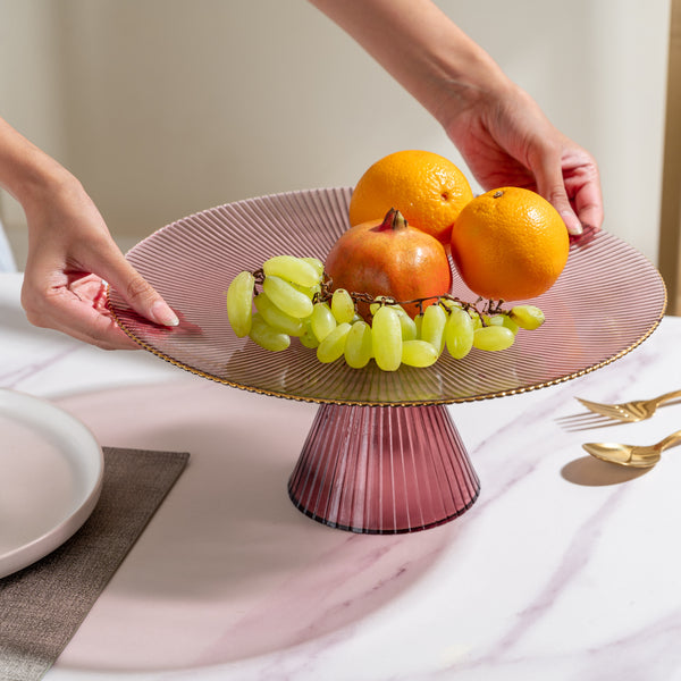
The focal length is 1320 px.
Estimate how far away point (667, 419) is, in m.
0.934
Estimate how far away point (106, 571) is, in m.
0.780
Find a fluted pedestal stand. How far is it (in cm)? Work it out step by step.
Location: (384, 470)
Opposite edges: (295, 468), (474, 472)
Apparent size = sqrt((474 - 295)**2 + (472 - 468)**2) = 179 px
True size ~ 11.2 cm
Distance = focal length * true size / apparent size = 1320 * 11.2 / 179 = 82.6 cm
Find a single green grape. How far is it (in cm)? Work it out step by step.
Location: (241, 303)
Opposite edges: (240, 337), (244, 270)
Apparent size = sqrt((244 - 240)**2 + (337 - 270)**2) = 67 px
True size ~ 3.9 cm
Distance = focal length * true size / apparent size = 1320 * 3.9 / 67 = 76.8 cm
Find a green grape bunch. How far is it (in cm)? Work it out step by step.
Location: (359, 337)
Opposite edges: (227, 303), (536, 328)
Apparent size = sqrt((536 - 227)**2 + (328 - 303)**2) = 310 px
True size ~ 17.8 cm
Distance = focal length * true size / apparent size = 1320 * 17.8 / 310 = 75.8 cm
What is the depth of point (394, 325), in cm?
72.6
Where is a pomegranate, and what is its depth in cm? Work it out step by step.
Location: (389, 262)
Opposite edges: (329, 253), (451, 272)
Apparent size = sqrt((451 - 329)**2 + (272 - 253)**2) = 123 px
True size ~ 7.3 cm
Distance = focal length * true size / apparent size = 1320 * 7.3 / 123 = 78.3 cm
